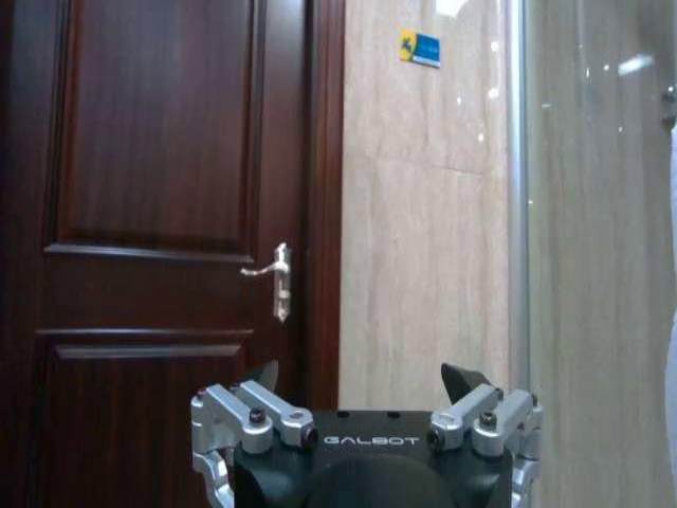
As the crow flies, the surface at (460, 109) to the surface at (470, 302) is 38.8 cm.
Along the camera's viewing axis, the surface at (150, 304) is 77.4 cm out.
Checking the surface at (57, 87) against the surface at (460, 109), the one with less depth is the surface at (57, 87).
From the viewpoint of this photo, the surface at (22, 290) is 70.4 cm away.
